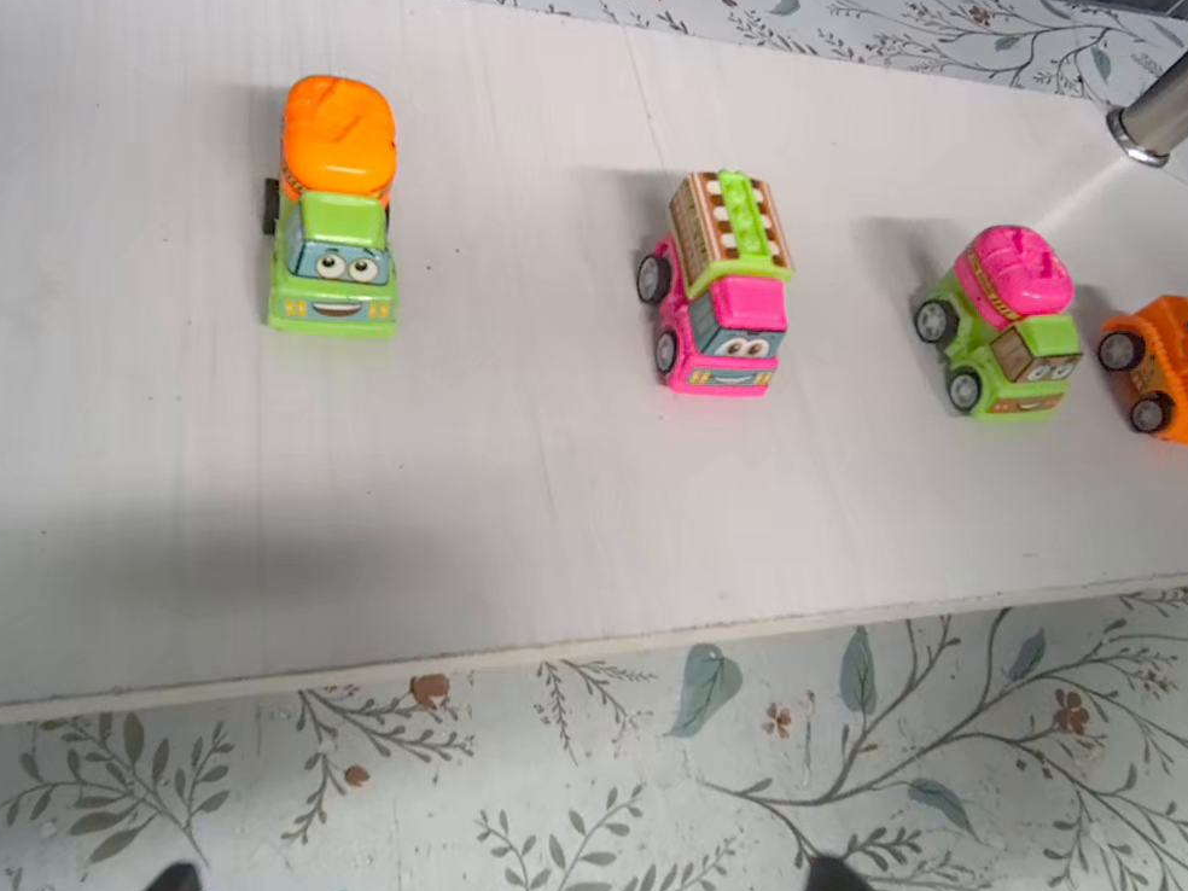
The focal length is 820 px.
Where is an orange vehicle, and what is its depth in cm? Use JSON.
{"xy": [1172, 348], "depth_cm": 26.5}
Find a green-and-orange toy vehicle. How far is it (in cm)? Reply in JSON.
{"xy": [327, 203], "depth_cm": 17.8}
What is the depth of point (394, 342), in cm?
20.3
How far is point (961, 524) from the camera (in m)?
0.233
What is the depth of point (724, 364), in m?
0.211
